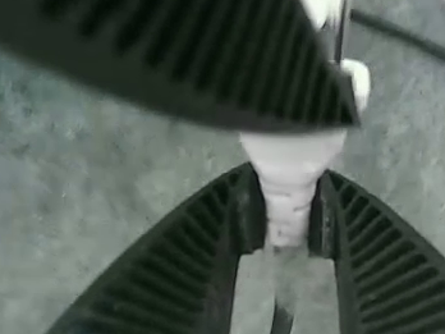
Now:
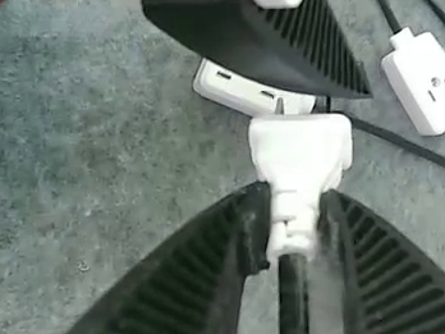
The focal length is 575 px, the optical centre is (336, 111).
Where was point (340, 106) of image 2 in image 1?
[376, 10]
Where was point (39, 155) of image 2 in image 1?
[4, 63]
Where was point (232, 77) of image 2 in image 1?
out of view
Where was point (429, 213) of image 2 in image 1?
out of view
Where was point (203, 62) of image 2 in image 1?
out of view
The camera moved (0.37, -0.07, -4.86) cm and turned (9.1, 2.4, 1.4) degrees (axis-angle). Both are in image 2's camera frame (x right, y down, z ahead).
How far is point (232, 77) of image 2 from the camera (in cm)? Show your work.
Same point in image 1: out of view, so can't triangulate
Depth ≈ 26.0 cm
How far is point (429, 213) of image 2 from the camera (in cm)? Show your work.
Same point in image 1: out of view, so can't triangulate
Depth ≈ 31.9 cm
